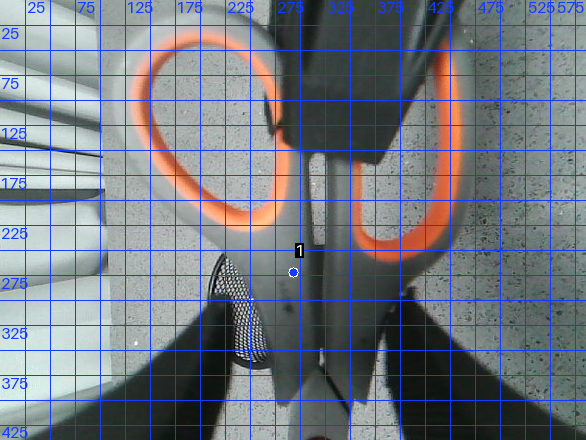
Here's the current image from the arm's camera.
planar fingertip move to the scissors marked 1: 0 centimeters left, 2 centimeters up.
